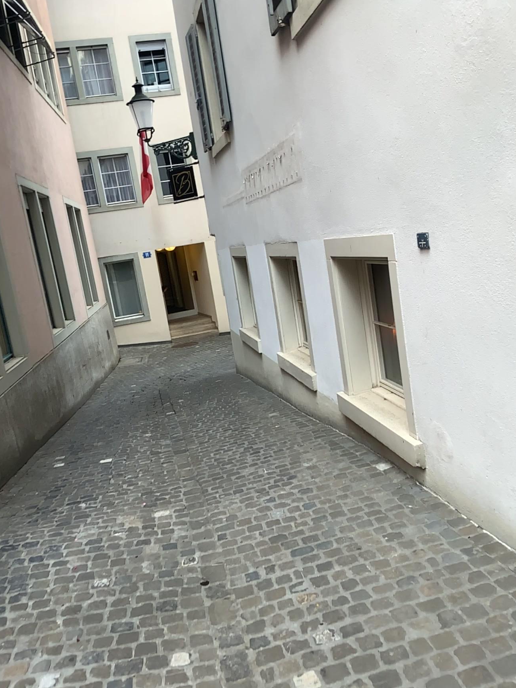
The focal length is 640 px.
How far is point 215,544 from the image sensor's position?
3406 mm

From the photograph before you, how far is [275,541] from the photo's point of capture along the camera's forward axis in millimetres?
3312

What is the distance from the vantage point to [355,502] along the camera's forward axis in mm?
3594

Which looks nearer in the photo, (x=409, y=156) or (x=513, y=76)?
(x=513, y=76)

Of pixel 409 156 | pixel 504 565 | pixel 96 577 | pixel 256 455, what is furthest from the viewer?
pixel 256 455

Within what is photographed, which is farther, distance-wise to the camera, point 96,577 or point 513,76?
point 96,577

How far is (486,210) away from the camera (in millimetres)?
2466

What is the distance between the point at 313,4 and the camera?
3799 millimetres

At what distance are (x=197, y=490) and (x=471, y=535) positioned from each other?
1.98 metres

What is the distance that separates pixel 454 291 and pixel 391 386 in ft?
5.05

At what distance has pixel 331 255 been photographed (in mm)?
4784

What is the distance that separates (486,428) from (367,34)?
200 centimetres

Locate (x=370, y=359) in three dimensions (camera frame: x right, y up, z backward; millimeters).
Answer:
(805, -113, -4566)

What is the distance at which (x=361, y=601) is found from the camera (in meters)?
2.61

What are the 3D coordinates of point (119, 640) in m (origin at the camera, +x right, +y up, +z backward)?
(-0.57, -1.22, -2.64)

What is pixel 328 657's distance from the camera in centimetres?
232

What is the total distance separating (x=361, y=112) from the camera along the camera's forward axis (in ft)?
11.2

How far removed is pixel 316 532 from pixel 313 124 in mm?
2629

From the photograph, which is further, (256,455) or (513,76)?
(256,455)

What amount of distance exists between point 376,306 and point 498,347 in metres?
1.87

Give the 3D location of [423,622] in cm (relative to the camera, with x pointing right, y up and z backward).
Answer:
(62, -104, -240)

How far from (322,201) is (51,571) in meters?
2.88

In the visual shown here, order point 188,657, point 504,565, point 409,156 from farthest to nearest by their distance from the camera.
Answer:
point 409,156, point 504,565, point 188,657
